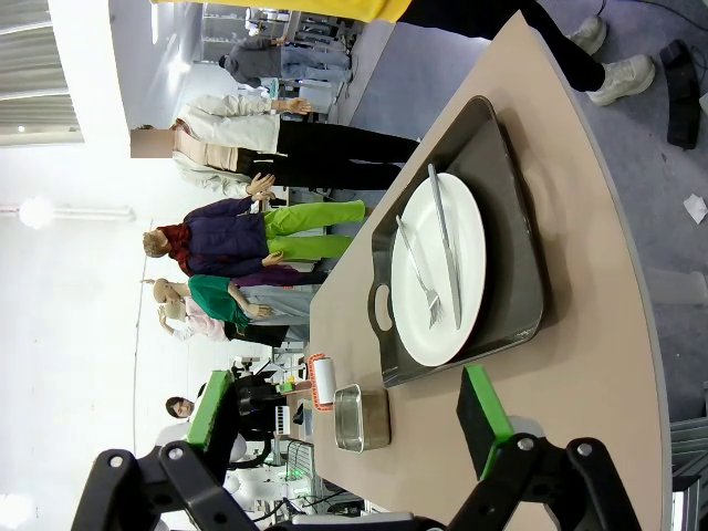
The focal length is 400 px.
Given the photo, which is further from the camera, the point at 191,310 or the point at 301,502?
the point at 191,310

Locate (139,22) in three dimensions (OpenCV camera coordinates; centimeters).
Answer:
(-223.3, -259.9, 317.0)

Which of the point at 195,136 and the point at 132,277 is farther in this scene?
the point at 132,277

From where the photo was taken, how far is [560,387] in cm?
32.5

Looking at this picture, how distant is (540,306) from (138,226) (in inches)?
203.68

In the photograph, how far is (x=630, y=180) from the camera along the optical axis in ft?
3.34

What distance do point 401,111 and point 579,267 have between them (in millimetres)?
2546

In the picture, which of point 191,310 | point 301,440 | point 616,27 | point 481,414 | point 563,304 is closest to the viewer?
point 481,414

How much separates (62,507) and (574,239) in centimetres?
547.8

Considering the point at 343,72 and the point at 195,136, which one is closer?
the point at 195,136

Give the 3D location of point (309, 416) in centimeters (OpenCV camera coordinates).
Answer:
(-26.7, 84.2, 224.4)

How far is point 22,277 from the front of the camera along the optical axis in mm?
3794

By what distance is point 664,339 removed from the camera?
869mm

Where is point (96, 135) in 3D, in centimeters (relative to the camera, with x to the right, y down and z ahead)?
(-319.6, -170.0, 405.5)

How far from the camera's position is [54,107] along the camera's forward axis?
12.562ft

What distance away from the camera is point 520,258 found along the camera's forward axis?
39.1 cm

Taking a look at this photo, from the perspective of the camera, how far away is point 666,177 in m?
0.88

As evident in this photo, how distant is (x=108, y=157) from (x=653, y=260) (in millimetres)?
5753

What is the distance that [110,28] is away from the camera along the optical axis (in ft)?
8.67

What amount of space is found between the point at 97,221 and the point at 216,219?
9.608ft

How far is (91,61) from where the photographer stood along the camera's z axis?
2.93 m

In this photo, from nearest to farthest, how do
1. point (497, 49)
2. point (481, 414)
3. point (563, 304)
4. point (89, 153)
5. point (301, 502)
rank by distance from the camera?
point (481, 414)
point (563, 304)
point (497, 49)
point (301, 502)
point (89, 153)

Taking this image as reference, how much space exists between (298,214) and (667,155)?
227.3cm
